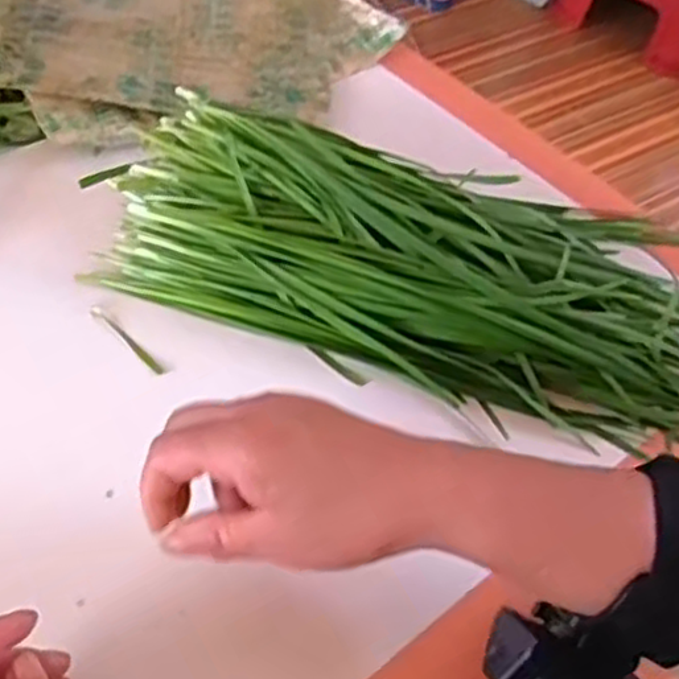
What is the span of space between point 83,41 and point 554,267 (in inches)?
14.51

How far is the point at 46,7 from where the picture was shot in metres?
0.643

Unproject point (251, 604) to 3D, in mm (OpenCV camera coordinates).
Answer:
(-41, 122, 397)

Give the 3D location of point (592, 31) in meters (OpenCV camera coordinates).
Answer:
(0.536, -0.659, 1.949)

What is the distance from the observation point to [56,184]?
55.3 cm

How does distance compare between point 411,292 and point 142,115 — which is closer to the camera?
point 411,292

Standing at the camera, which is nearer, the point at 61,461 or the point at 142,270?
the point at 61,461

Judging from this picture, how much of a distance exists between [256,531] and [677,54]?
186.1 cm

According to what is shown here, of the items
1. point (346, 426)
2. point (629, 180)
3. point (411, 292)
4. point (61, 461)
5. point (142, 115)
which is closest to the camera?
point (346, 426)

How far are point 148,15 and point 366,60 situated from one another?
0.559 feet

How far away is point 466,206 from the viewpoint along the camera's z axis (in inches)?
19.92

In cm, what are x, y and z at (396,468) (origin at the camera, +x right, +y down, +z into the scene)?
(2.2, 5.1, 34.8)

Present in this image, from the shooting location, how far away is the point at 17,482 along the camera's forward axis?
1.393 feet

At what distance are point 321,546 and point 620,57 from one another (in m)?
1.809

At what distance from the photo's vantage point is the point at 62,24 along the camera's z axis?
629mm

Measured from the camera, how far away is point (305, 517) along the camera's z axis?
0.339 metres

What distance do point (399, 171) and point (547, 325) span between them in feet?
0.402

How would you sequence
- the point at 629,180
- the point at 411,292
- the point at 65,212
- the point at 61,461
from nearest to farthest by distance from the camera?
1. the point at 61,461
2. the point at 411,292
3. the point at 65,212
4. the point at 629,180

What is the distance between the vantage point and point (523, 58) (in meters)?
2.036

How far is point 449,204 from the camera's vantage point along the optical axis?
50.4cm

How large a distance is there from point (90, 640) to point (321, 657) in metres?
0.105

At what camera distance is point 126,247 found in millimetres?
505
